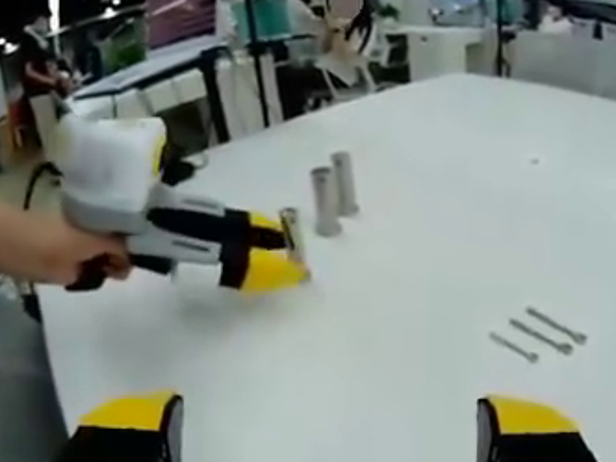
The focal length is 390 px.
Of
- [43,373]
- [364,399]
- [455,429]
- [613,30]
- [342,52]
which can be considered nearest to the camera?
[455,429]

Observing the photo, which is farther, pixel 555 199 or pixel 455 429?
pixel 555 199

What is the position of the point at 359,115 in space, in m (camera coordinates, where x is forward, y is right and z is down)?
(0.744, 0.100, -0.226)

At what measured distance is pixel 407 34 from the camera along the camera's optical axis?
326.5cm

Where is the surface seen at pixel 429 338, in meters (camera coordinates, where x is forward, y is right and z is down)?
(0.248, 0.081, 0.072)

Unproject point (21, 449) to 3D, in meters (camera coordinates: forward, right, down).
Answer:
(0.186, -0.200, 0.152)

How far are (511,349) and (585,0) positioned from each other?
541.0 centimetres

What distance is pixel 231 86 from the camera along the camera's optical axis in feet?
6.727

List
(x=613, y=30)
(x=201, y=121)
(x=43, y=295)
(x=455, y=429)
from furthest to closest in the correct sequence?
(x=613, y=30)
(x=201, y=121)
(x=43, y=295)
(x=455, y=429)

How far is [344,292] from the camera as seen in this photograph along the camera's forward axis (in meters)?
0.303

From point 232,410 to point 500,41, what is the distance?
4.078 m

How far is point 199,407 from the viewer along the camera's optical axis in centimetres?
22.3

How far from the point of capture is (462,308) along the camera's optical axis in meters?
0.265

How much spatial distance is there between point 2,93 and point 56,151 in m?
5.645

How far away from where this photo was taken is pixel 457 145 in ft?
1.788

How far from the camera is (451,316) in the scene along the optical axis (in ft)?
0.859

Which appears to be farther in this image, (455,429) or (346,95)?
(346,95)

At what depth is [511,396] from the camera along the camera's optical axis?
194 millimetres

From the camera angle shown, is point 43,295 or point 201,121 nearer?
point 43,295

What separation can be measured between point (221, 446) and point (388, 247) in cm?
22.1

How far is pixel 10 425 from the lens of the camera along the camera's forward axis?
0.197m

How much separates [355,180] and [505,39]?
395.9 centimetres

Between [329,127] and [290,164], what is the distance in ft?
0.583
